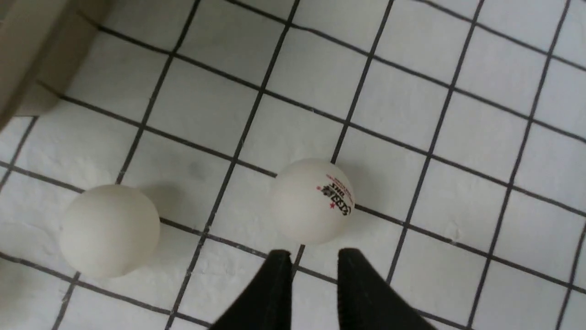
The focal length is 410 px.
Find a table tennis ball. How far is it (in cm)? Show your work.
Position in the image: (111, 227)
Opposite edges: (109, 185), (109, 277)
Apparent span = 277 - 185 = 92 px
Physical span ≈ 3.8 cm
Depth = focal length * physical span / apparent span = 410 * 3.8 / 92 = 16.9 cm
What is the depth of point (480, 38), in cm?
21.7
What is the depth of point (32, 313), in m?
0.18
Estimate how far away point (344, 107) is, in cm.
20.6
